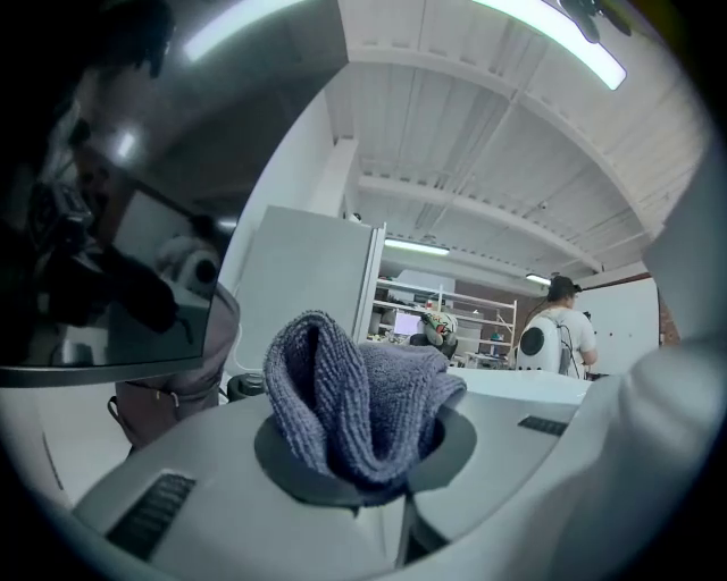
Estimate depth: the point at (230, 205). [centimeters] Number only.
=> 15.3
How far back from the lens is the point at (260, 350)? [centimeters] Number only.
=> 59.6
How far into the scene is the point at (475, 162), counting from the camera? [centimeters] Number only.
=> 127.5
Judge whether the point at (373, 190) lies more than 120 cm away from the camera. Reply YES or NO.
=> YES
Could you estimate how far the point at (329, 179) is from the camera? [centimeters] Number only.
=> 141.1
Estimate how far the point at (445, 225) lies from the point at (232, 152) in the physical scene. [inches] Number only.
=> 130.9
